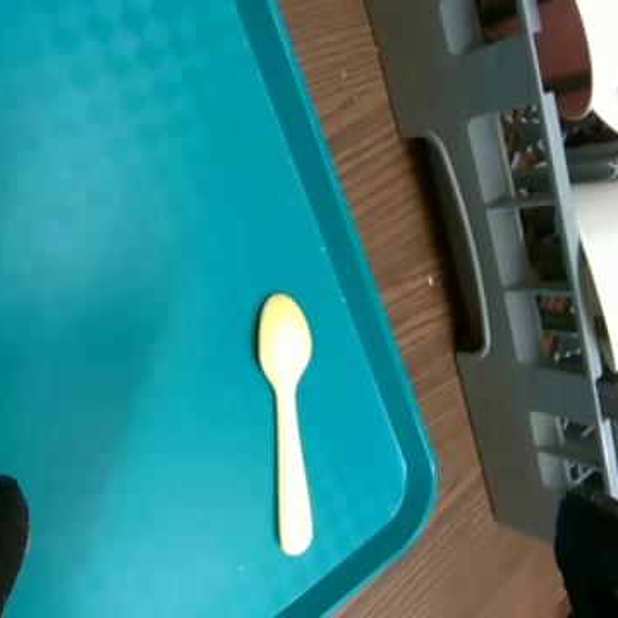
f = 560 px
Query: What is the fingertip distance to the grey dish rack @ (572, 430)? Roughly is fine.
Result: Measured from the fingertips, the grey dish rack is 318 mm away.
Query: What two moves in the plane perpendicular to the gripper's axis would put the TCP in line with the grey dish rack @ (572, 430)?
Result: To center the grey dish rack @ (572, 430) on the tool axis, the gripper moves 178 mm right and 153 mm down.
